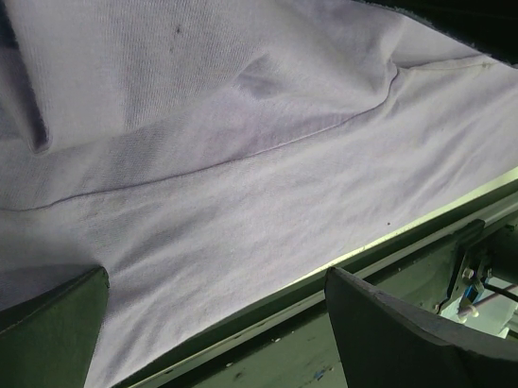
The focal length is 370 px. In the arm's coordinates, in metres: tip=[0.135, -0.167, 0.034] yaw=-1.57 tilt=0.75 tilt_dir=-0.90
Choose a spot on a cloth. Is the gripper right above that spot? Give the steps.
Cloth: pixel (206, 150)
Where the gripper would land: (183, 253)
Offset right in the picture: about 0.013 m
Offset up in the picture: about 0.044 m
Picture right, in the arm's axes = (cos(yaw), sin(yaw)) = (cos(-1.57), sin(-1.57)) = (0.001, -1.000)
Picture up, in the arm's axes = (-sin(yaw), cos(yaw)) = (1.000, 0.001)
Move = offset right * picture right + offset up * picture up = 0.013 * (0.001, -1.000) + 0.044 * (1.000, 0.001) = (0.044, -0.013) m
Goal = tip + move = (0.135, -0.167) + (0.044, -0.013) = (0.179, -0.180) m
Distance to move = sqrt(0.044^2 + (-0.013)^2) = 0.046 m
Lined up (within 0.02 m)? 0.046 >= 0.02, so no
